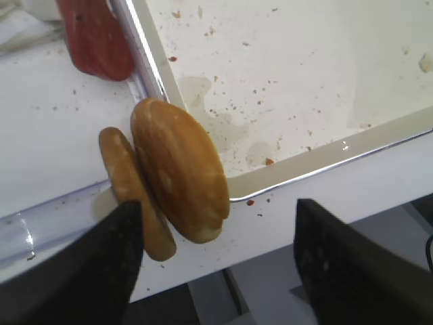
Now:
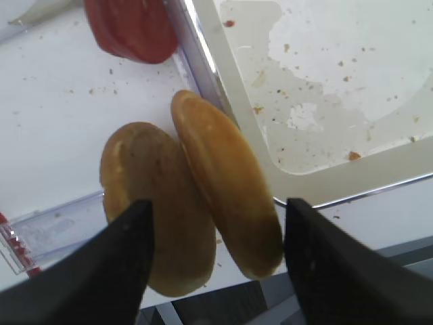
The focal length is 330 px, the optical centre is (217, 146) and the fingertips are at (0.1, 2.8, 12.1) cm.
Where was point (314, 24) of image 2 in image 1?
[234, 63]
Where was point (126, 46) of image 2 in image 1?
[97, 63]
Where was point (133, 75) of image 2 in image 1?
[93, 95]
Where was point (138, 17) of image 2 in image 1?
[106, 45]
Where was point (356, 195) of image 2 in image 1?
[273, 186]
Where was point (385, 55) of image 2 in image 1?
[284, 86]
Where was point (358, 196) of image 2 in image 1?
[274, 187]
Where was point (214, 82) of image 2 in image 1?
[162, 98]
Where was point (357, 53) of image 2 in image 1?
[265, 84]
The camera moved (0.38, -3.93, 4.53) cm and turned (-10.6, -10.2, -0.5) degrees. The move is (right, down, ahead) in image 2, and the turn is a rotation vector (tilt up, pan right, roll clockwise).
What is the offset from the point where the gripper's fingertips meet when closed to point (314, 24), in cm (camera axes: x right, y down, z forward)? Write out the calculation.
In image 1: (234, 63)
Lens distortion: small
With the camera's turn undone = (234, 63) rotated by (10.6, 10.2, 0.5) degrees = (299, -9)
Disparity in y = -9 - 24 = -33 px
Pixels from centre = -9 - 146 = -155 px
Depth = (focal length × move down - pixels from centre × move ahead) / disparity = (330 × (-3.93) - (-155) × 4.53) / (-33) = (-1296.9 - (-702.15)) / (-33) = -594.75 / (-33) = 18.0 cm
Right of the camera = (x - centre x) × depth / focal length = (314 - 217) × 18.0 / 330 = 5.3 cm
Down from the camera = (y - centre y) × depth / focal length = (24 - 146) × 18.0 / 330 = -6.7 cm
From the fingertips = (right, down, depth) - fingertips = (5.3, -6.7, 18.0) - (0.1, 2.8, 12.1) = (5.2, -9.5, 5.9) cm
Between the fingers? no
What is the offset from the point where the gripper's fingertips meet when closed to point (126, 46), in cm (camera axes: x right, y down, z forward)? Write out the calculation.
In image 1: (97, 63)
Lens distortion: small
With the camera's turn undone = (97, 63) rotated by (10.6, 10.2, 0.5) degrees = (156, -1)
Disparity in y = -1 - 46 = -47 px
Pixels from centre = -1 - 146 = -147 px
Depth = (focal length × move down - pixels from centre × move ahead) / disparity = (330 × (-3.93) - (-147) × 4.53) / (-47) = (-1296.9 - (-665.91)) / (-47) = -630.99 / (-47) = 13.4 cm
Right of the camera = (x - centre x) × depth / focal length = (126 - 217) × 13.4 / 330 = -3.7 cm
Down from the camera = (y - centre y) × depth / focal length = (46 - 146) × 13.4 / 330 = -4.1 cm
From the fingertips = (right, down, depth) - fingertips = (-3.7, -4.1, 13.4) - (0.1, 2.8, 12.1) = (-3.8, -6.9, 1.3) cm
Between the fingers? no
